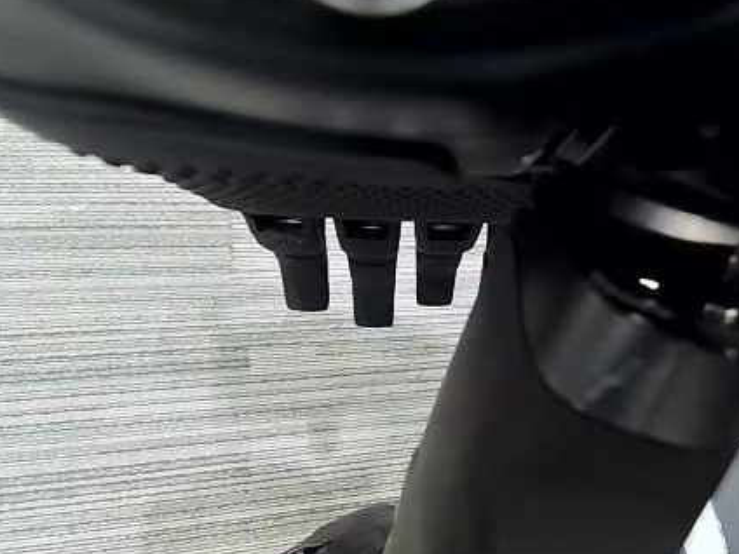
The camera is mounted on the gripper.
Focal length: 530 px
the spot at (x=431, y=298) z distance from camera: 17.9 cm.
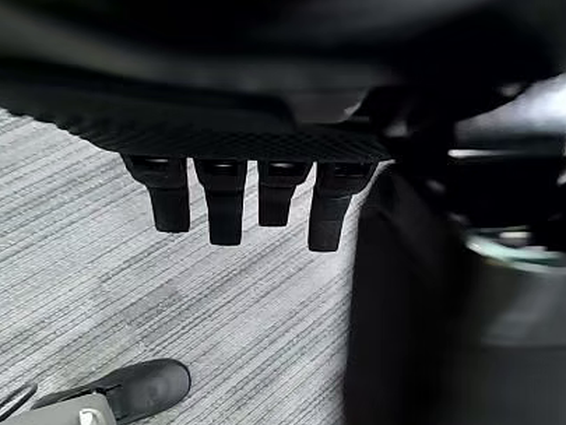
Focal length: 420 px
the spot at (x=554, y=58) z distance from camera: 6.5 cm.
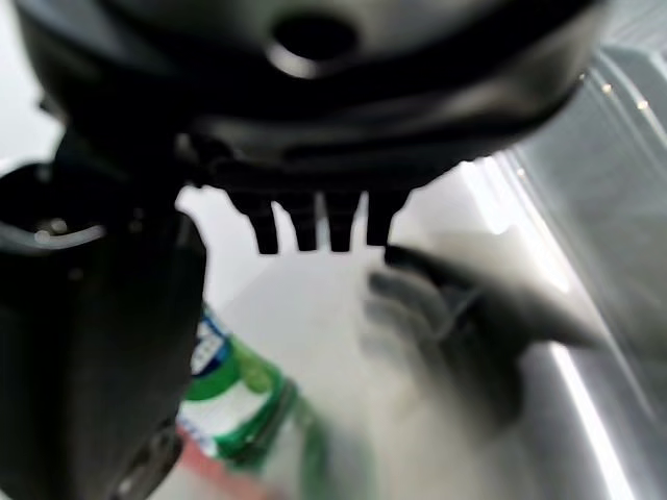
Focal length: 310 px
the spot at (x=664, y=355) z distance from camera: 7.7 cm.
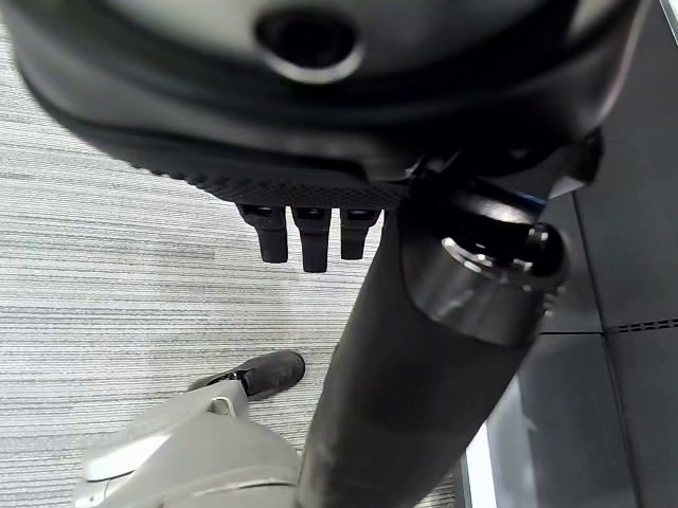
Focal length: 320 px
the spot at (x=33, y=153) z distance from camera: 54.2 cm.
